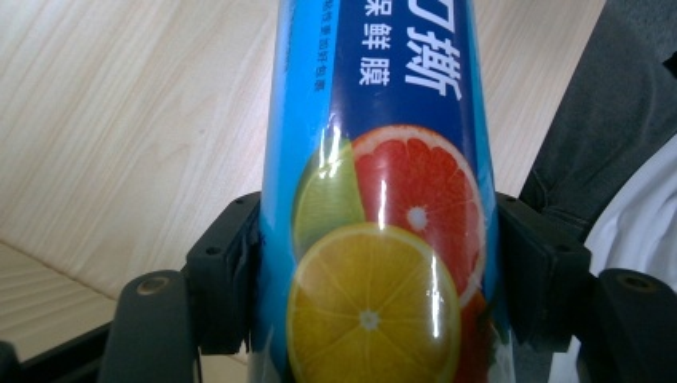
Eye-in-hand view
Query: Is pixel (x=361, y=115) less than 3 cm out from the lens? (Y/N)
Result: N
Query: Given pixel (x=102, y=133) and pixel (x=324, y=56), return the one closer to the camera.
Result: pixel (x=324, y=56)
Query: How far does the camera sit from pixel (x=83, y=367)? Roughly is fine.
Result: about 6 cm
